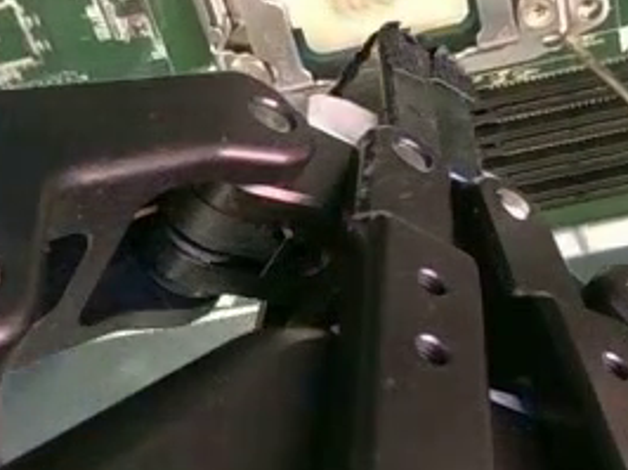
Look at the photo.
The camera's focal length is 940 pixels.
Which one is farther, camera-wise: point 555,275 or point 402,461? Point 555,275.
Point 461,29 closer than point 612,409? No.
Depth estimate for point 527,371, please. About 98 millimetres.
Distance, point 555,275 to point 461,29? About 113 millimetres.
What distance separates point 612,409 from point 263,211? About 45 millimetres.
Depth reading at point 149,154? About 95 millimetres.
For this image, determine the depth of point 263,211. About 110 millimetres.
